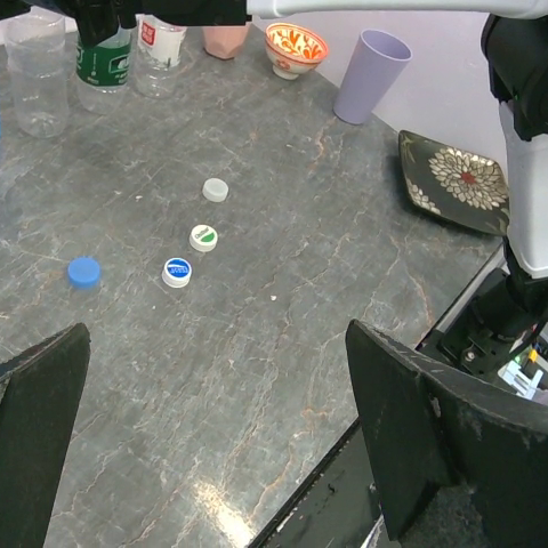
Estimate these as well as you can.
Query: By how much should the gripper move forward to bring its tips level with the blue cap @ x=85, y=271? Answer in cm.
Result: 21.3 cm along the approach axis.
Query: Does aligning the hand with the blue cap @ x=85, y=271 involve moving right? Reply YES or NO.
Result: NO.
